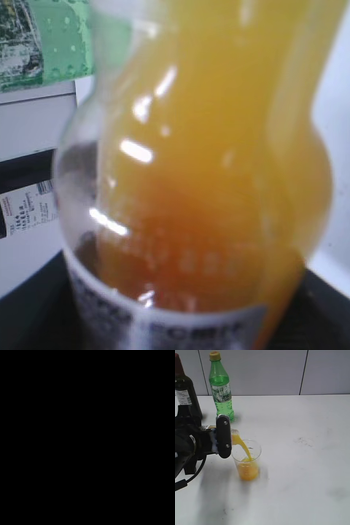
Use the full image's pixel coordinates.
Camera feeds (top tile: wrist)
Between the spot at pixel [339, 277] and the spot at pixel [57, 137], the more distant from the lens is the spot at pixel [57, 137].
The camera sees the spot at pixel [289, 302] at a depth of 9 centimeters.
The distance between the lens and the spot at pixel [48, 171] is 28 centimeters.
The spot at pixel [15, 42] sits 21 centimeters from the camera.
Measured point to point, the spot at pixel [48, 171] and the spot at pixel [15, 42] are 10 centimeters apart.
